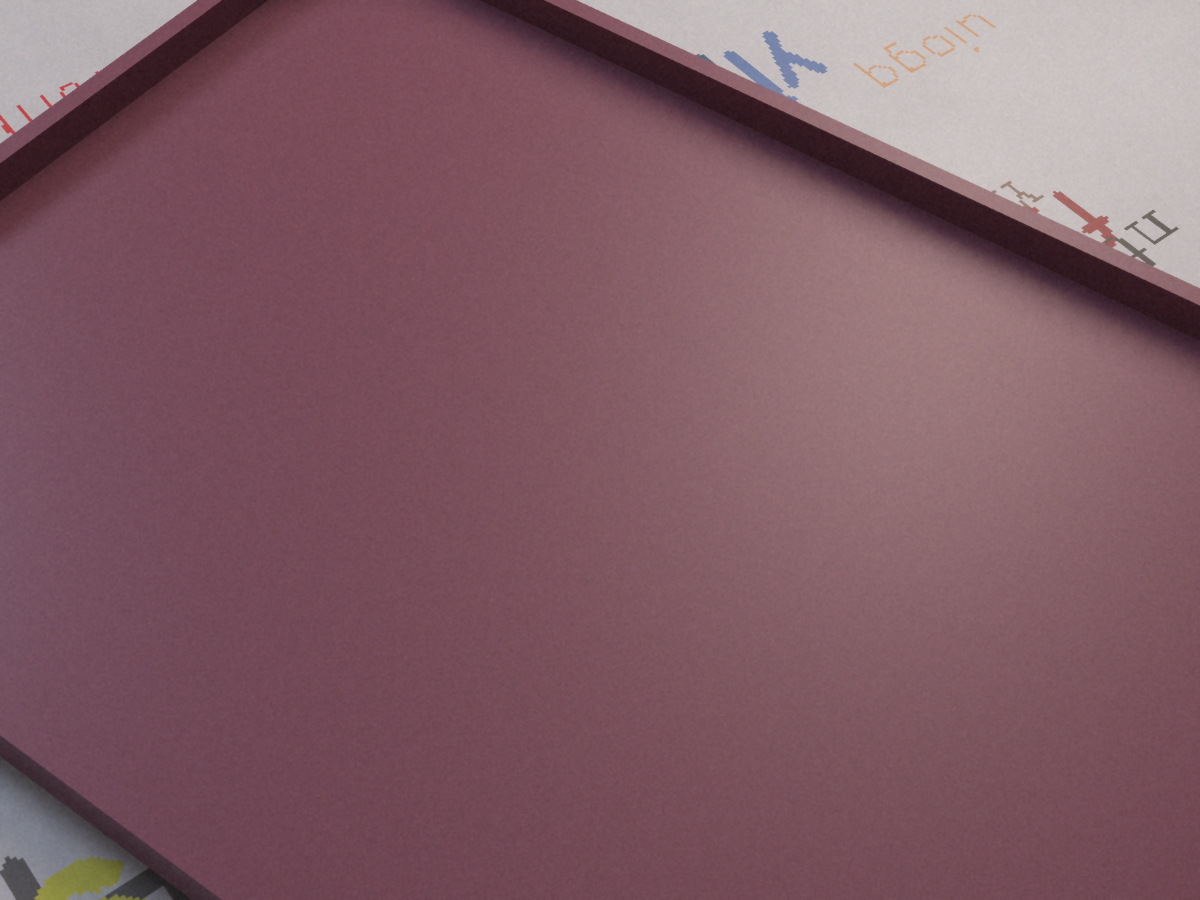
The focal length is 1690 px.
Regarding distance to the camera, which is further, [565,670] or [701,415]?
[701,415]

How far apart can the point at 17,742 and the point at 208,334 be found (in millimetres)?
82

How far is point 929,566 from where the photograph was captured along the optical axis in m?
0.259

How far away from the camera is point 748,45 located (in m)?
0.339

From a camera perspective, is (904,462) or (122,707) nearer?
(122,707)

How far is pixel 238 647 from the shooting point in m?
0.247

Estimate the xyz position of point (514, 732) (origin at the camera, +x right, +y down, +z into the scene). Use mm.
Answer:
(-12, 40, 240)

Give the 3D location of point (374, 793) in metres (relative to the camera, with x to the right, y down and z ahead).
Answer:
(-0.031, 0.047, 0.234)

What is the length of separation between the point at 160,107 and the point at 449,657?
13.3 cm

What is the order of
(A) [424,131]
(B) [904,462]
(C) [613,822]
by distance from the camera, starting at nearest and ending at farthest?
(C) [613,822] → (B) [904,462] → (A) [424,131]

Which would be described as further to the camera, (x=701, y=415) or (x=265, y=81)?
(x=265, y=81)

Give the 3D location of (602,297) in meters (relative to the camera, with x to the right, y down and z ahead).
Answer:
(0.000, -0.026, 0.292)

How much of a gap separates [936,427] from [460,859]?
10.6cm

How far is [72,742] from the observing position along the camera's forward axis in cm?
23.7

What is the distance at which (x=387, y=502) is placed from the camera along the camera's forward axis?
0.264m

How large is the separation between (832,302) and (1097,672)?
0.262 feet

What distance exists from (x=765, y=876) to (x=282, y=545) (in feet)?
0.289

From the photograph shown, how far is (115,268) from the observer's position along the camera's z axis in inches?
11.52

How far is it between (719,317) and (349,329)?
0.063 metres

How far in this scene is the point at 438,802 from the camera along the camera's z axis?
233 millimetres

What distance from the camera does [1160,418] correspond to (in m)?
0.278

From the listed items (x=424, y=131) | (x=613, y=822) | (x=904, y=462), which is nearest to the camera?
(x=613, y=822)

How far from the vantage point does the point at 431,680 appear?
0.245 metres
